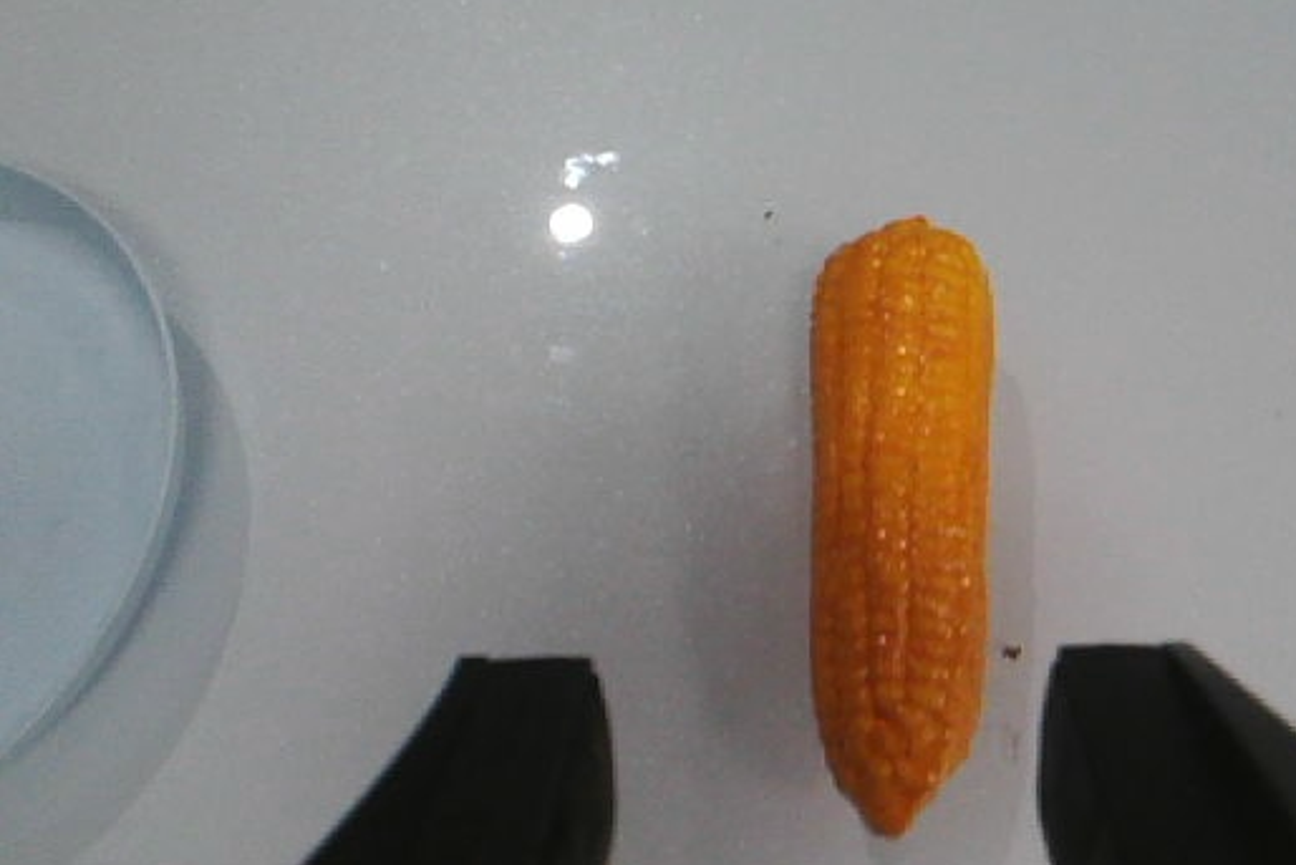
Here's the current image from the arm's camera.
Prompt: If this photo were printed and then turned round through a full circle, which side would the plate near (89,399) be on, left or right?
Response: Left.

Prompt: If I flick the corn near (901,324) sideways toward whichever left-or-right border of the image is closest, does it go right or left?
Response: Right.

